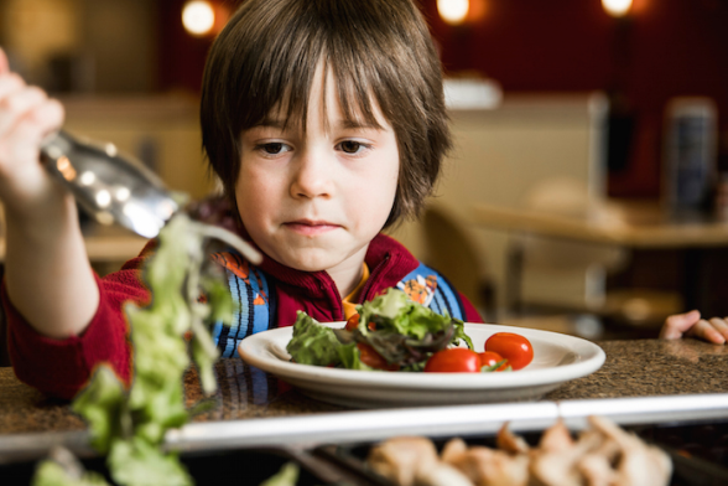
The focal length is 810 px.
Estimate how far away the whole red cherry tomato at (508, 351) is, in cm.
86.9
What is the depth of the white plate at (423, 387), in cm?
71.3
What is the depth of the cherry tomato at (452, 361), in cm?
75.2
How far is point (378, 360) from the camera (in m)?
0.79
